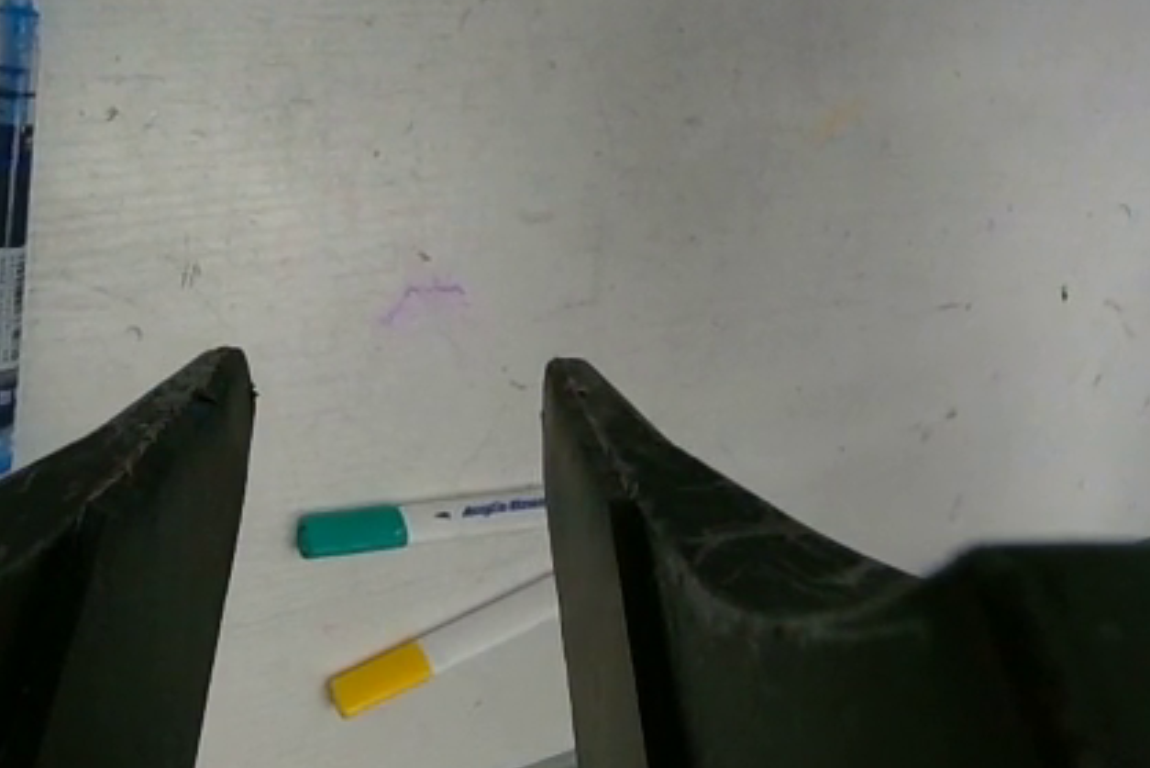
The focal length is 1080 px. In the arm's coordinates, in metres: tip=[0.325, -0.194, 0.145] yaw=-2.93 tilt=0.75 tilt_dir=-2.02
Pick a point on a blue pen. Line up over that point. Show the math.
Blue pen: at (15, 20)
Going straight down, the gripper lands at: (143, 178)
Offset right in the picture ≈ -0.026 m
Offset up in the picture ≈ 0.039 m
Picture right, in the arm's axes = (cos(yaw), sin(yaw)) = (cos(-2.93), sin(-2.93)) = (-0.978, -0.210)
Picture up, in the arm's axes = (-sin(yaw), cos(yaw)) = (0.210, -0.978)
Move = offset right × picture right + offset up × picture up = -0.026 × (-0.978, -0.210) + 0.039 × (0.210, -0.978) = (0.034, -0.033) m
Target = tip + move = (0.325, -0.194) + (0.034, -0.033) = (0.359, -0.227) m
Distance to move = √(0.034² + (-0.033)²) = 0.047 m
Already lined up (within 0.02 m)? 0.047 ≥ 0.02, so no
